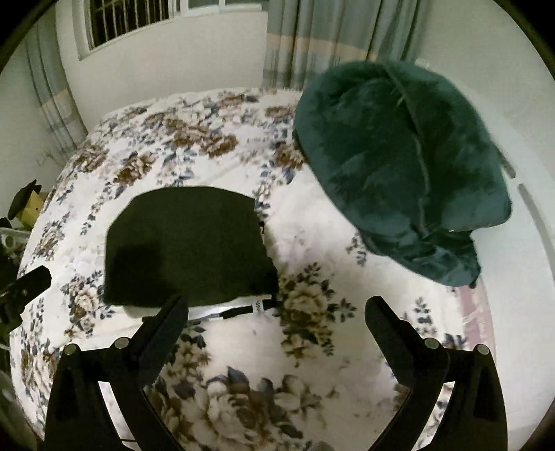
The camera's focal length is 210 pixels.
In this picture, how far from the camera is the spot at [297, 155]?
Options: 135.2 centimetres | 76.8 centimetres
76.8 centimetres
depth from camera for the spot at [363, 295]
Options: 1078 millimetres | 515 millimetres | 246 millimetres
515 millimetres
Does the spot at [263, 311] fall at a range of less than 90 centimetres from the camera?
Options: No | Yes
Yes
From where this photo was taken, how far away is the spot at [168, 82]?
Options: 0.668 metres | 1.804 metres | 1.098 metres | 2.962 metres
1.098 metres
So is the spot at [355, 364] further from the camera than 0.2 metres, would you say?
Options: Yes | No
Yes
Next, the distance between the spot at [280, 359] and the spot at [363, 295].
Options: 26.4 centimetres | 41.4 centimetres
26.4 centimetres
